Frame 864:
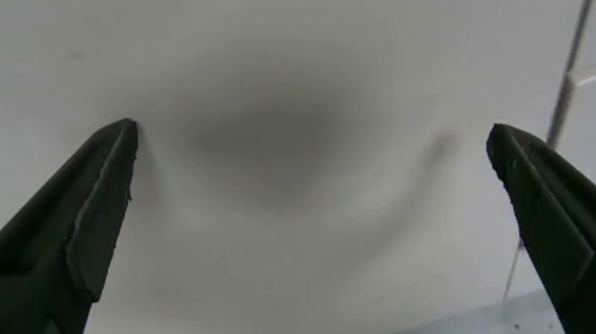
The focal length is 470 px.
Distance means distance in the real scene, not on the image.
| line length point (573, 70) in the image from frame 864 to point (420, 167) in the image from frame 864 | 6.8 cm |
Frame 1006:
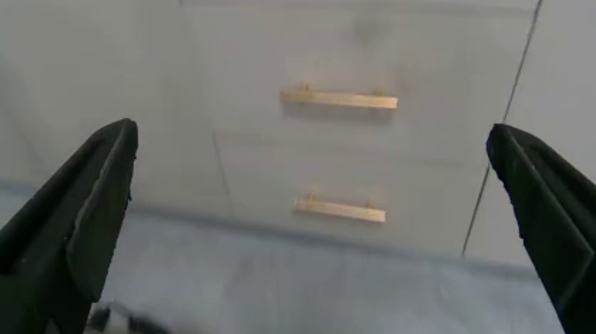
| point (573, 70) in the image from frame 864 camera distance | 16.8 cm |
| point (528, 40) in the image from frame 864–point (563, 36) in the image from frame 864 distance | 1.2 cm |
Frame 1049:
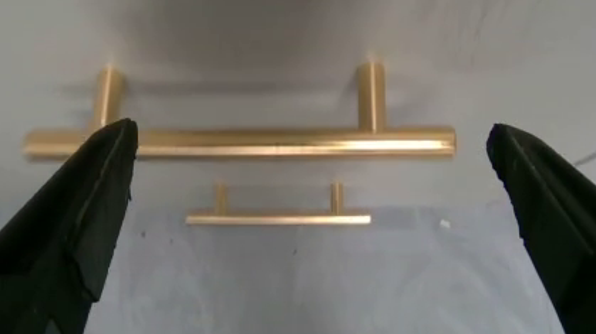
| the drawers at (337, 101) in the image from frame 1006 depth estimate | 62.2 cm |
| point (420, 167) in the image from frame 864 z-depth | 20.4 cm |
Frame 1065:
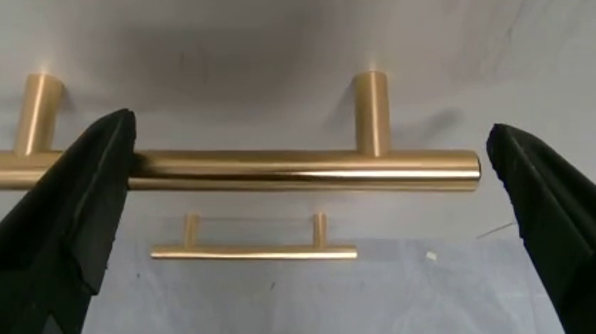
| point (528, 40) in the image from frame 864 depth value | 15.0 cm |
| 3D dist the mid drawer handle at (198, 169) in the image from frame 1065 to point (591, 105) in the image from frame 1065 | 13.1 cm |
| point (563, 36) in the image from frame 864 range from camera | 15.1 cm |
